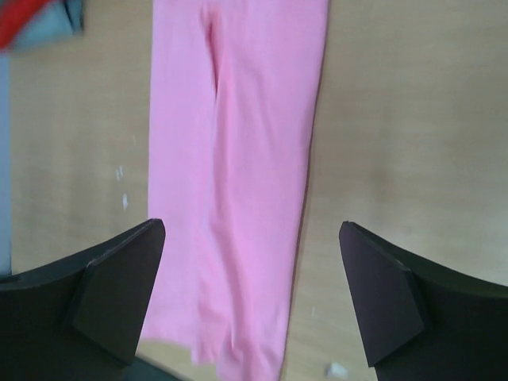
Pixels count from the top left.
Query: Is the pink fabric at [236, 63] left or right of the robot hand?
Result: left
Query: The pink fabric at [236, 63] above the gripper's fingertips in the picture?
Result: yes
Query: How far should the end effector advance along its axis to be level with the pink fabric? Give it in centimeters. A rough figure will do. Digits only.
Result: 25
